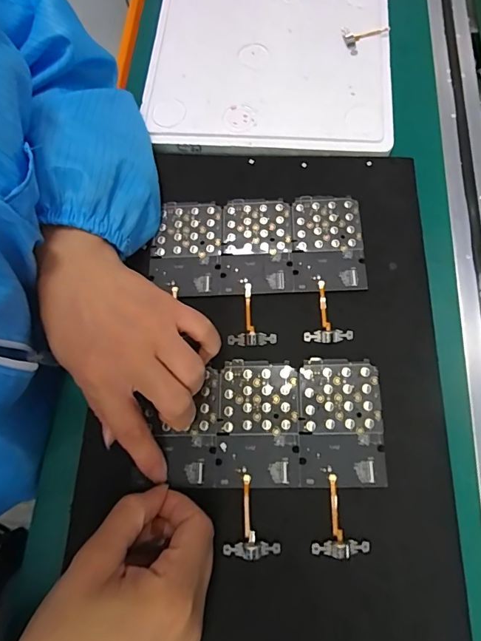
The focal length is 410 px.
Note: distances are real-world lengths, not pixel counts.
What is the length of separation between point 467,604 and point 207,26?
496mm

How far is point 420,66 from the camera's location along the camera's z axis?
0.362 m

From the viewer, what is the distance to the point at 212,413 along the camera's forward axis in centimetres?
30.1

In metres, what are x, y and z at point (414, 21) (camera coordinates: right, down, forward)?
(0.180, -0.310, 0.374)

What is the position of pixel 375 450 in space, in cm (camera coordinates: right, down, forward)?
(9.0, 8.3, 28.2)

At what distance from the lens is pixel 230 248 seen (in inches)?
12.78

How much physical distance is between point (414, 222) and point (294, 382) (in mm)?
161

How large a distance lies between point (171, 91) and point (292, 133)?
4.65 inches

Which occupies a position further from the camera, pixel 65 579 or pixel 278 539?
pixel 278 539

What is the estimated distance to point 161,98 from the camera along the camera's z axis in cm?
35.3

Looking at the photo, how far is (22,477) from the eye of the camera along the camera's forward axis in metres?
0.319

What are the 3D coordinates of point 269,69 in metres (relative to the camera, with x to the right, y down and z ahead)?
(0.027, -0.233, 0.352)

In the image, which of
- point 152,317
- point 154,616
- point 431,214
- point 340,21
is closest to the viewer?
point 154,616

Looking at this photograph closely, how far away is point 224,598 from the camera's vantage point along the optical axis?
277 millimetres

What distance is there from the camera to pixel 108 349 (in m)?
0.266

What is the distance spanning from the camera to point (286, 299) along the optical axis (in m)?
0.313

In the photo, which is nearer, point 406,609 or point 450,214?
point 406,609

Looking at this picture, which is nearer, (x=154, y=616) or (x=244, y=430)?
(x=154, y=616)

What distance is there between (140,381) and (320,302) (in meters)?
0.137

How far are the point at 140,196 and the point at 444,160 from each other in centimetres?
25.8

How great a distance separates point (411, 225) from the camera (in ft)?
1.042

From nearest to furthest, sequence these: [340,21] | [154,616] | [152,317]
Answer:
[154,616] < [152,317] < [340,21]

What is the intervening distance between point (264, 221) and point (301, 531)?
0.217 metres
